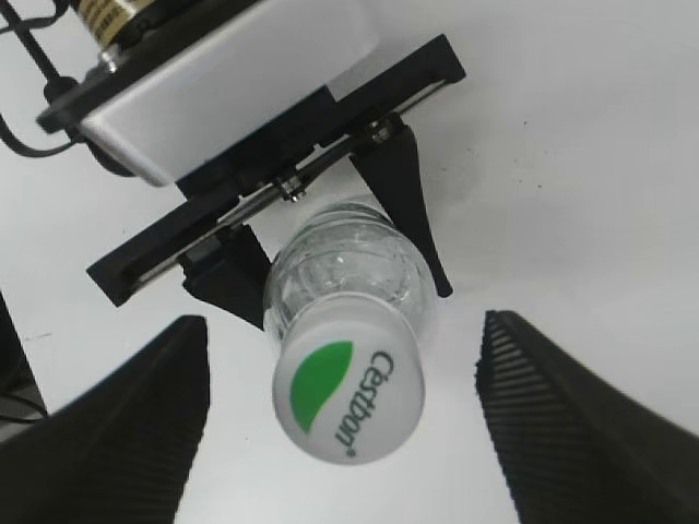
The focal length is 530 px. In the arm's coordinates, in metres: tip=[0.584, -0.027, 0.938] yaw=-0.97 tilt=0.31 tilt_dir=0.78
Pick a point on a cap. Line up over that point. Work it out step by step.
Cap: at (348, 393)
Where the gripper would land: (347, 354)
Offset right in the image ≈ 0.001 m
Offset up in the image ≈ -0.003 m
Image right, in the arm's axes = (cos(yaw), sin(yaw)) = (cos(-0.97), sin(-0.97)) = (0.565, -0.825)
Image up, in the arm's axes = (-sin(yaw), cos(yaw)) = (0.825, 0.565)
Move = offset right × image right + offset up × image up = 0.001 × (0.565, -0.825) + (-0.003) × (0.825, 0.565) = (-0.002, -0.003) m
Goal = tip + move = (0.584, -0.027) + (-0.002, -0.003) = (0.582, -0.030) m
Length of the move = √((-0.002)² + (-0.003)²) = 0.004 m
Already lined up (within 0.02 m)? 0.004 < 0.02, so yes
